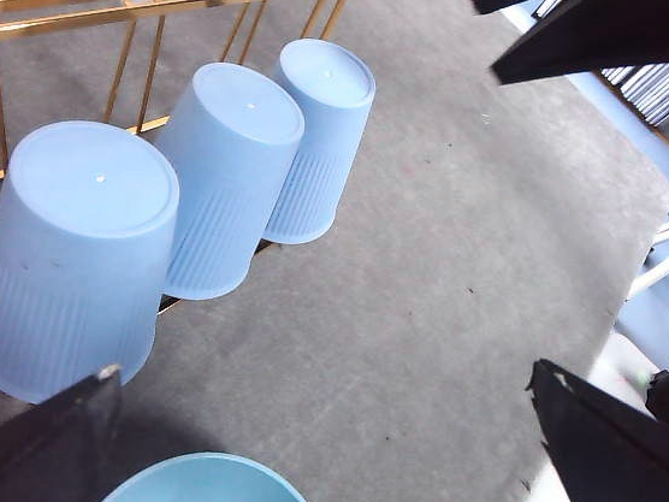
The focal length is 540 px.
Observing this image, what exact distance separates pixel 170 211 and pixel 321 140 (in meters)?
0.123

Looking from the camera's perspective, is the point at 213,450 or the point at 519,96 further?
the point at 519,96

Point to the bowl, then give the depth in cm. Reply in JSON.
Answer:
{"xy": [205, 501], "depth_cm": 27.6}

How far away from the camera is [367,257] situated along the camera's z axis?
0.453 m

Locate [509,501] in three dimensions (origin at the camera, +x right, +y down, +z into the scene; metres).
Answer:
(0.123, 0.177, 0.389)

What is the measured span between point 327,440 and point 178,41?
364 millimetres

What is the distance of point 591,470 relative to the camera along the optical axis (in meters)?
0.098

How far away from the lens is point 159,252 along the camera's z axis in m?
0.209

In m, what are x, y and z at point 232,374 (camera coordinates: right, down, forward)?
(-0.064, 0.078, 0.342)

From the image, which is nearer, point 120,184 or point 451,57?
point 120,184

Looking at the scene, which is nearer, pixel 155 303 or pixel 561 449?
pixel 561 449

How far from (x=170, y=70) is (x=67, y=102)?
99 millimetres

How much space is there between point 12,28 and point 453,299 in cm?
37.6

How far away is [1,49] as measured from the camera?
0.392 metres

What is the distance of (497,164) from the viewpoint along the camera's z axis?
2.058 ft

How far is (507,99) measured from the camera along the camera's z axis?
0.727 m

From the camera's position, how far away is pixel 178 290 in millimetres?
298

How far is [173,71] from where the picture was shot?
466 millimetres
